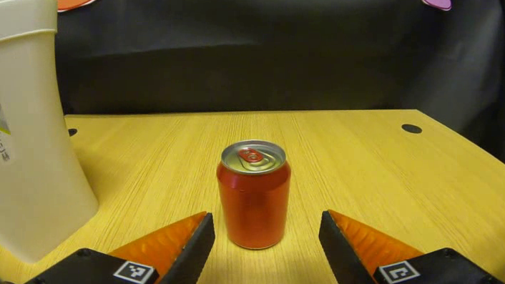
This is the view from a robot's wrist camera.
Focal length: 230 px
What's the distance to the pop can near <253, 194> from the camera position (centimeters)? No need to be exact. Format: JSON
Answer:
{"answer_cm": 16}
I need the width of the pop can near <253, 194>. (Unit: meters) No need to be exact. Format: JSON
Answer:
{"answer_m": 0.05}
